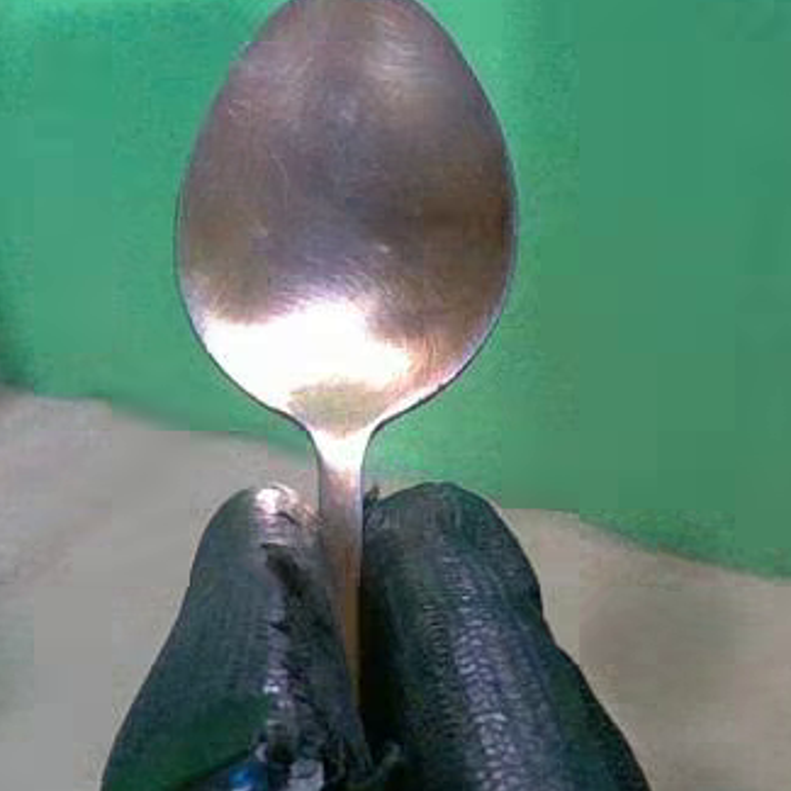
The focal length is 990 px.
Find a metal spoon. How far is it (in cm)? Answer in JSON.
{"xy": [344, 203], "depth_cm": 11.3}
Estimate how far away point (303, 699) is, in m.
0.064
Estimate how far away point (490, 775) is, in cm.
6.0
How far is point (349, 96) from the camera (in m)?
0.113
